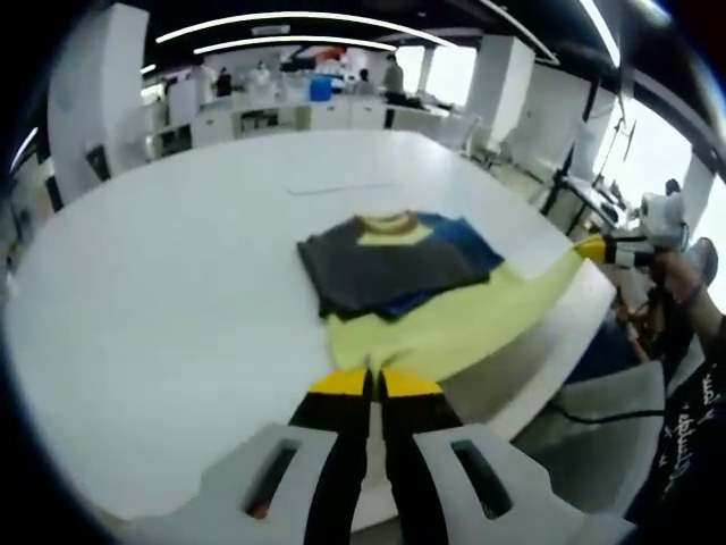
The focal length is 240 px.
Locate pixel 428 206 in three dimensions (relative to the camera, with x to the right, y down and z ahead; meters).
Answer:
(0.132, -0.144, 0.545)

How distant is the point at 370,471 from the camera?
172 millimetres

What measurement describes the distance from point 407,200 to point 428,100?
4.331 m

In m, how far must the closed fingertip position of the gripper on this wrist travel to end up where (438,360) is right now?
0.047

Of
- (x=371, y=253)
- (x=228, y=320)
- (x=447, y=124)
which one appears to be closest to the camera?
(x=228, y=320)

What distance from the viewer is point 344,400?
0.084m

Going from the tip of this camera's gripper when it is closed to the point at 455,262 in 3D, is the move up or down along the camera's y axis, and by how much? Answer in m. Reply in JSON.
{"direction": "up", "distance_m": 0.058}

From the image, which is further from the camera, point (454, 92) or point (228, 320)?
point (454, 92)

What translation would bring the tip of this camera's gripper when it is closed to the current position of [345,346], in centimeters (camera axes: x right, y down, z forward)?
(-2.8, 4.2, 14.6)

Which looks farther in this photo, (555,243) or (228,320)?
(555,243)

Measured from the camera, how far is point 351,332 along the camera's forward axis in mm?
286

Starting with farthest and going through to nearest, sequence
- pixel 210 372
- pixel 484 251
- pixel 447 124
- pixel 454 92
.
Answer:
pixel 454 92, pixel 447 124, pixel 484 251, pixel 210 372

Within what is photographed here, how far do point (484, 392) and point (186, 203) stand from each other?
697mm

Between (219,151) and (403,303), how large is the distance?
0.885m

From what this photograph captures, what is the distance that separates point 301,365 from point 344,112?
8.022 ft

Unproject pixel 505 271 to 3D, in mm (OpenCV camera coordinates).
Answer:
(252, 9, 407)

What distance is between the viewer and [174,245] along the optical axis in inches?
13.58

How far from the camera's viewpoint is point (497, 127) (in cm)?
320.5

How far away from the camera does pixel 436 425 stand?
0.066 metres

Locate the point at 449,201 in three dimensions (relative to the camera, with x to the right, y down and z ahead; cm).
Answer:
(20.0, -16.9, 58.2)

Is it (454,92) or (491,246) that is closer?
(491,246)

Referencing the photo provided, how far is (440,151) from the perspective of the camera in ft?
3.105

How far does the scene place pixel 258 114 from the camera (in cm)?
350.2

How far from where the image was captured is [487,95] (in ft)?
10.102

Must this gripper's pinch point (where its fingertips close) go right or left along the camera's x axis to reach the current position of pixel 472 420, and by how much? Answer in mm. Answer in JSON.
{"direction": "right", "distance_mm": 117}

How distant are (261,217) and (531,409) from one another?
1.816 ft

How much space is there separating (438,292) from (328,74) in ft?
20.263
